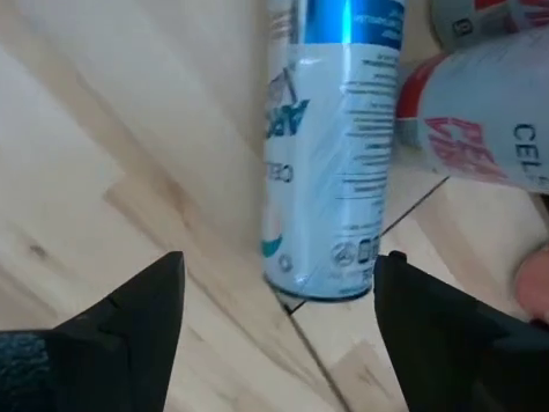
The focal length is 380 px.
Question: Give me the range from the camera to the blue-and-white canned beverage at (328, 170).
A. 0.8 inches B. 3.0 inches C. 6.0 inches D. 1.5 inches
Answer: C

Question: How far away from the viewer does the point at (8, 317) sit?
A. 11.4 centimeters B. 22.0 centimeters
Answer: B

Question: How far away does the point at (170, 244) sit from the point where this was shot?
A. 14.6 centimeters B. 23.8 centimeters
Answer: B

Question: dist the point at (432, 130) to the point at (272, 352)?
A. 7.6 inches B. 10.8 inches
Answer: A

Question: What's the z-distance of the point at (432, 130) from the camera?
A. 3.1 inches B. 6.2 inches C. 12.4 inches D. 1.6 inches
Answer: B

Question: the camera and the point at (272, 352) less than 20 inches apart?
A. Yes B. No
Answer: A

